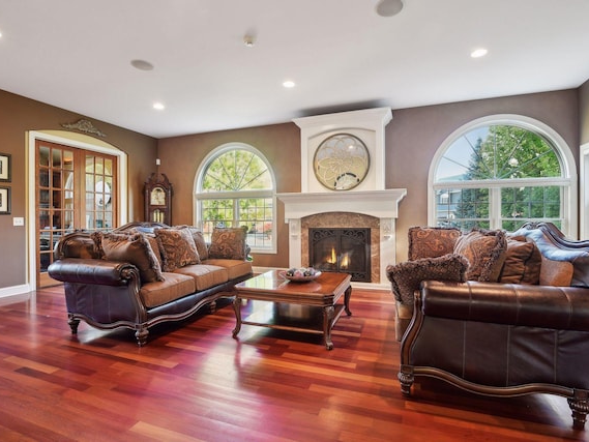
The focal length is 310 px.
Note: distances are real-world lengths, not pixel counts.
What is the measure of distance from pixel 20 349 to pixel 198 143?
446cm

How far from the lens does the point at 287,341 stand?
2.61 metres

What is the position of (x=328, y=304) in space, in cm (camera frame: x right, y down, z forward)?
(28, 67, 243)

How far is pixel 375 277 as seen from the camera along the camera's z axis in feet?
15.1

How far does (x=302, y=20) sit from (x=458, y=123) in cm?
302

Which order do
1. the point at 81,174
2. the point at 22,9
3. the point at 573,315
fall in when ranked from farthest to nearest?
the point at 81,174 > the point at 22,9 > the point at 573,315

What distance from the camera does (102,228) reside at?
215 inches

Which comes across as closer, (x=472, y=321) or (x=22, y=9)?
(x=472, y=321)

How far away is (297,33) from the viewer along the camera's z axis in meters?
2.82

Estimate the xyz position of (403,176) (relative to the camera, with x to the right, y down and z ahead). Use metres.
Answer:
(1.71, -0.70, 4.76)

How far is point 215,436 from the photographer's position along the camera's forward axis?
4.91 ft

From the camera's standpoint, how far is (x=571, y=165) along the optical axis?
158 inches

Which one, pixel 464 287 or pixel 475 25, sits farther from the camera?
pixel 475 25

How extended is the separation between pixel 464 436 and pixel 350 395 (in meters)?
0.60

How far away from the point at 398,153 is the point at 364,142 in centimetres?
59

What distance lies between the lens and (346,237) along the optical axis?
15.8 feet

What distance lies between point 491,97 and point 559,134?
1006mm

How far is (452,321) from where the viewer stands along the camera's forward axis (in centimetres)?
166

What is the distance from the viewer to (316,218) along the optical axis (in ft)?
16.3

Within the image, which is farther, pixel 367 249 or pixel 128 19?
pixel 367 249

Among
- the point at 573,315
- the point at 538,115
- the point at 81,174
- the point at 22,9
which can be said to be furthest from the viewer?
the point at 81,174

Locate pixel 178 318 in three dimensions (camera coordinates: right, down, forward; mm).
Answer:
(-1071, 902, 2862)

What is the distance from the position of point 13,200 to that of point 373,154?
508 centimetres
